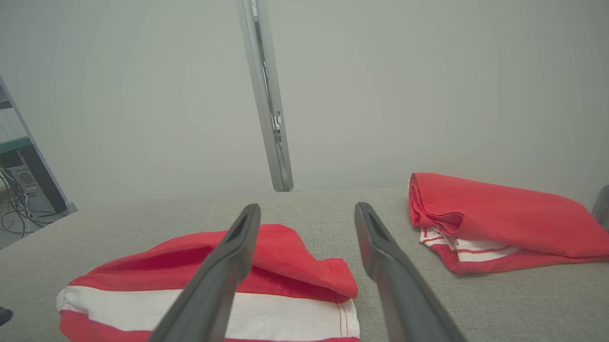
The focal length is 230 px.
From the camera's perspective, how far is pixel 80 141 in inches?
33.53

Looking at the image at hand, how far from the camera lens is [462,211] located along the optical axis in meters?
0.32

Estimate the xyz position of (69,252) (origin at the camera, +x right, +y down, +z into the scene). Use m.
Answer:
(-0.401, 0.108, 0.383)

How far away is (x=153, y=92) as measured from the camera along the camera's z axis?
741mm

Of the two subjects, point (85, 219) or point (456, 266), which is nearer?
point (456, 266)

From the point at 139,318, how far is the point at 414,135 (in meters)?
0.73

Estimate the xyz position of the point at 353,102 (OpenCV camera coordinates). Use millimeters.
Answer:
(142, -255, 677)

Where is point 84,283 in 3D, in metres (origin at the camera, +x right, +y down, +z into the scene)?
(-0.225, 0.096, 0.231)

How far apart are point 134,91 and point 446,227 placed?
3.080 ft

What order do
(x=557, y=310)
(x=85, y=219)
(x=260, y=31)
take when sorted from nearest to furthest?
(x=557, y=310)
(x=85, y=219)
(x=260, y=31)

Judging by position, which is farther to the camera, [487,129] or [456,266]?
[487,129]

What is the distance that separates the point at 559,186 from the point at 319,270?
0.87 m

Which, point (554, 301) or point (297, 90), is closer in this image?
point (554, 301)

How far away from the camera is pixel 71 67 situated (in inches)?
28.95

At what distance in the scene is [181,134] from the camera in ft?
2.59

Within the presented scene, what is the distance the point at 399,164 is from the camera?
725 mm

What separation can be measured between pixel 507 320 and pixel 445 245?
0.10 m

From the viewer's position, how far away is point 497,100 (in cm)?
60.7

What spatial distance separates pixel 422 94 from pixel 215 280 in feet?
2.39

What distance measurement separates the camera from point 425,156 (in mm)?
701

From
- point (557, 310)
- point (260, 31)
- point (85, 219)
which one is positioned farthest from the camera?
point (260, 31)

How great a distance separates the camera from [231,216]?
16.99 inches

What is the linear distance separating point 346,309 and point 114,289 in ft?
0.75
